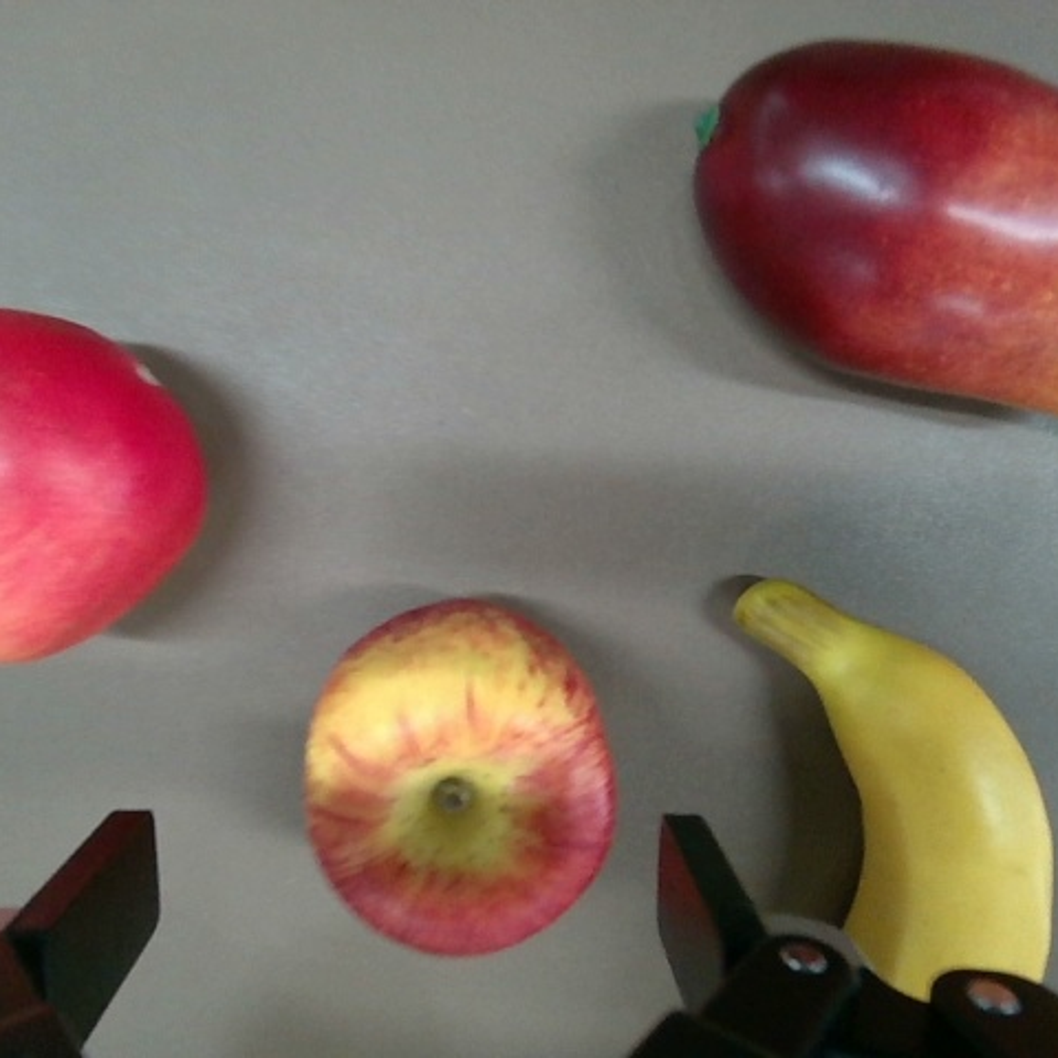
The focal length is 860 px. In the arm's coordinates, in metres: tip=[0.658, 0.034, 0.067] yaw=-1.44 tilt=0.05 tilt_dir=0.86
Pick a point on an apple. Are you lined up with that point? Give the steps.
Apple: pixel (455, 772)
Spot straight below the gripper: (411, 844)
Offset right in the image ≈ 0.009 m
Offset up in the image ≈ 0.014 m
Image right, in the arm's axes = (cos(yaw), sin(yaw)) = (cos(-1.44), sin(-1.44)) = (0.130, -0.991)
Image up, in the arm's axes = (-sin(yaw), cos(yaw)) = (0.991, 0.130)
Move = offset right × image right + offset up × image up = 0.009 × (0.130, -0.991) + 0.014 × (0.991, 0.130) = (0.015, -0.007) m
New position = tip + move = (0.658, 0.034) + (0.015, -0.007) = (0.673, 0.027) m
Length of the move = √(0.015² + (-0.007)²) = 0.017 m
Lined up (within 0.02 m)? 0.017 < 0.02, so yes
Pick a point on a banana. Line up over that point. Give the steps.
Banana: pixel (940, 803)
Spot straight below the gripper: (411, 844)
Offset right in the image ≈ 0.120 m
Offset up in the image ≈ -0.005 m (measured in the arm's xy plane; from this camera angle, the point appears above the landing spot)
Image right, in the arm's axes = (cos(yaw), sin(yaw)) = (cos(-1.44), sin(-1.44)) = (0.130, -0.991)
Image up, in the arm's axes = (-sin(yaw), cos(yaw)) = (0.991, 0.130)
Move = offset right × image right + offset up × image up = 0.120 × (0.130, -0.991) + (-0.005) × (0.991, 0.130) = (0.011, -0.120) m
New position = tip + move = (0.658, 0.034) + (0.011, -0.120) = (0.669, -0.086) m
Length of the move = √(0.011² + (-0.120)²) = 0.121 m
Lined up already (within 0.02 m)? 0.121 ≥ 0.02, so no
